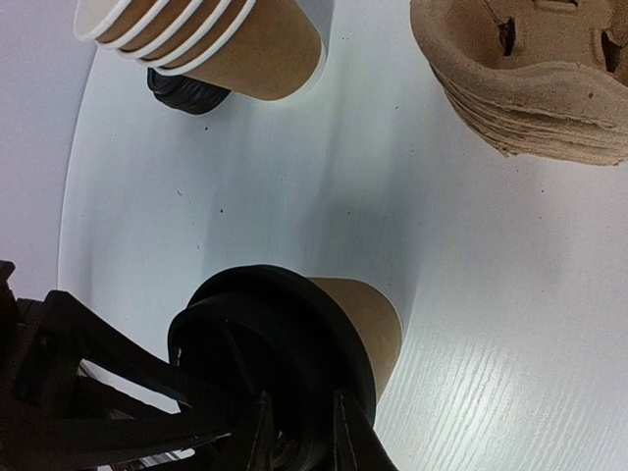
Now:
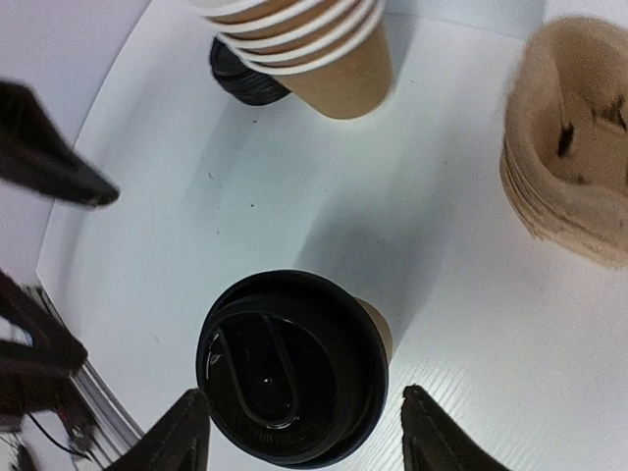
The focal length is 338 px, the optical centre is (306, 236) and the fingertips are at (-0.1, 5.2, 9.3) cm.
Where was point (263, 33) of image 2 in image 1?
[145, 38]
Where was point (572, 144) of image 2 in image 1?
[516, 37]
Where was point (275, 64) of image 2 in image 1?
[176, 62]
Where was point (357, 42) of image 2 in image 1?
[246, 12]
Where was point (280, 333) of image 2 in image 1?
[232, 336]
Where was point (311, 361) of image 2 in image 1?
[264, 361]
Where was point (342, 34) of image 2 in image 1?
[223, 9]
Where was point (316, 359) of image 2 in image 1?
[268, 358]
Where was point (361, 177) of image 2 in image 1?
[318, 150]
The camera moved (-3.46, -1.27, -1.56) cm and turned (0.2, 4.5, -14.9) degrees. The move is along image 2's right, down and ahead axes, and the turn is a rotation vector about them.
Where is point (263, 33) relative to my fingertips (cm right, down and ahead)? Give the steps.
In image 1: (145, 38)
Lens distortion: too large to triangulate
Estimated depth ≈ 12.9 cm
Right of the camera ≈ -1.9 cm
Down from the camera ≈ -8.9 cm
From the fingertips = (right, down, depth) - fingertips = (-1.9, -8.9, 12.9) - (-0.1, 5.2, 9.3) = (-1.8, -14.1, 3.6) cm
Would the fingertips close on that exact spot? no
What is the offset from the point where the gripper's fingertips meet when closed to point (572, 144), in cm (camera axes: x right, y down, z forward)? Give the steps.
In image 1: (516, 37)
Lens distortion: too large to triangulate
Estimated depth ≈ 12.8 cm
Right of the camera ≈ 13.2 cm
Down from the camera ≈ -4.6 cm
From the fingertips = (right, down, depth) - fingertips = (13.2, -4.6, 12.8) - (-0.1, 5.2, 9.3) = (13.3, -9.8, 3.5) cm
Would the fingertips close on that exact spot? no
